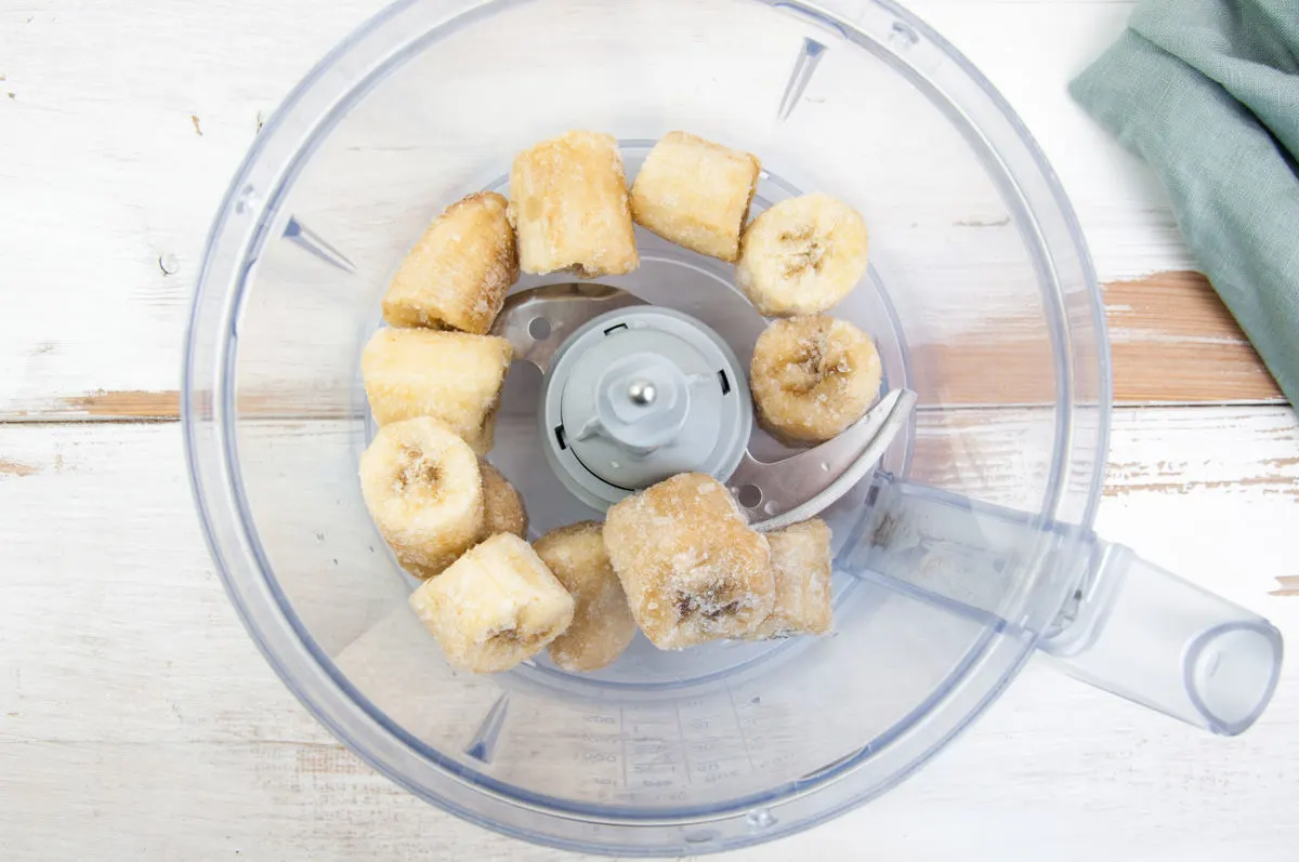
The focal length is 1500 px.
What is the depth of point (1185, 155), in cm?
38.5
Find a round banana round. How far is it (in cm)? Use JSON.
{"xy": [423, 493], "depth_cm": 33.4}
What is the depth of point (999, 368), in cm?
37.3
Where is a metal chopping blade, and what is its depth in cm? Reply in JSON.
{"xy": [749, 478], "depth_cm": 38.5}
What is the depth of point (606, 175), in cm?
35.3
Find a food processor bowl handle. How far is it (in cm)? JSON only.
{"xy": [1074, 601], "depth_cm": 33.0}
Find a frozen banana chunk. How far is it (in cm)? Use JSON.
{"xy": [690, 562], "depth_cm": 33.4}
